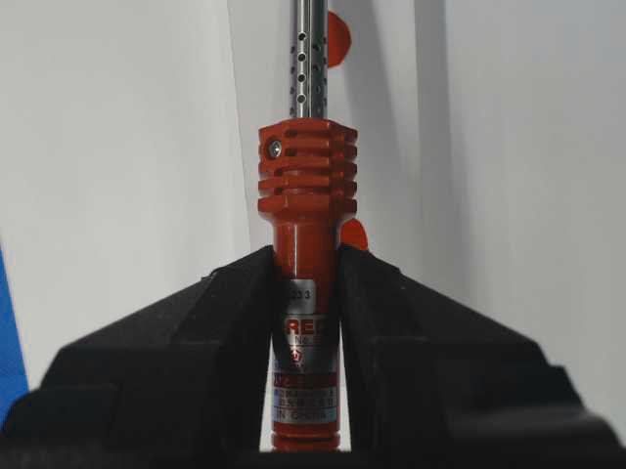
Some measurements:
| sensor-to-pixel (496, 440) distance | 6.7 cm |
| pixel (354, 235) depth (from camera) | 19.7 cm |
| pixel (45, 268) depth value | 21.5 cm |
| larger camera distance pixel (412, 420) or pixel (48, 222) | pixel (48, 222) |
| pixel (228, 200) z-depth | 21.0 cm |
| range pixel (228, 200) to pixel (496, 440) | 15.5 cm |
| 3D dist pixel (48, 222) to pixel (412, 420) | 17.4 cm |
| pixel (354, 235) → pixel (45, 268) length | 10.5 cm |
